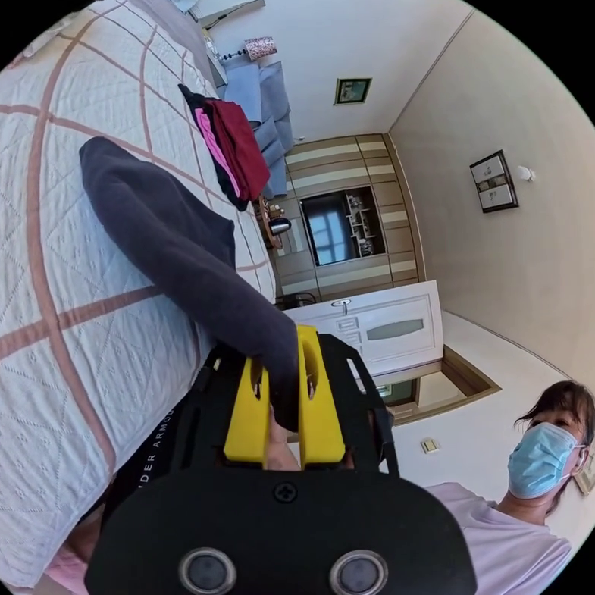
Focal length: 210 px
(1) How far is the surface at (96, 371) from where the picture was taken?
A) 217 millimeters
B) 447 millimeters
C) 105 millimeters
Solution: C)
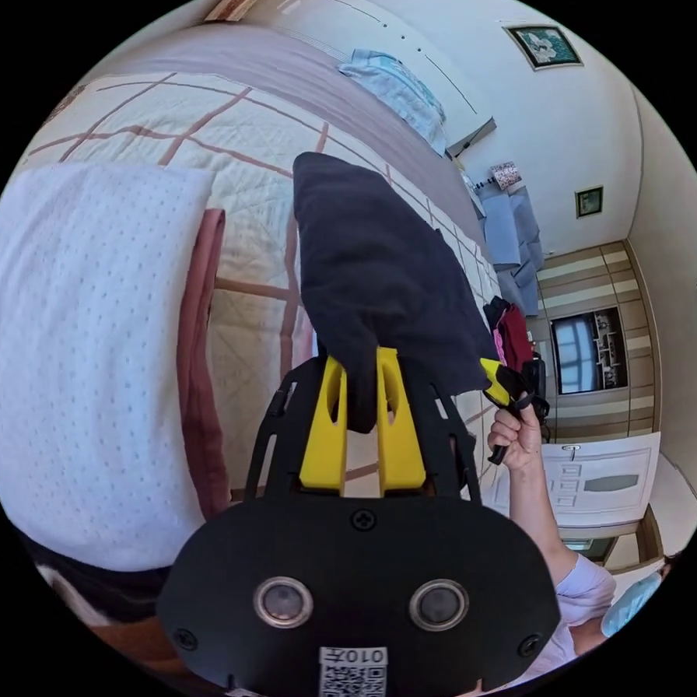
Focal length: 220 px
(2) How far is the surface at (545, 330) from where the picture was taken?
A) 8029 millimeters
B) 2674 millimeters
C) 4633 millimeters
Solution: B)
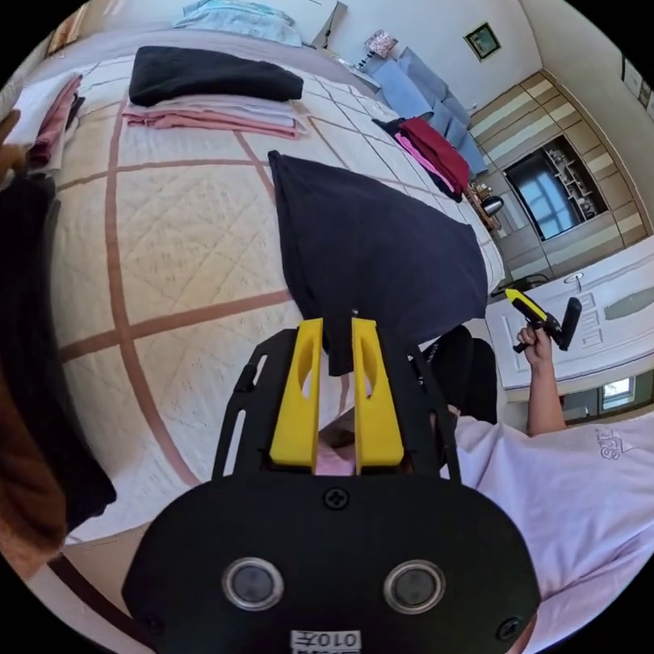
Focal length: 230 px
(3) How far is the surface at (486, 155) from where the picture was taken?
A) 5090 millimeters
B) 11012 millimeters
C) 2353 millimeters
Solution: C)
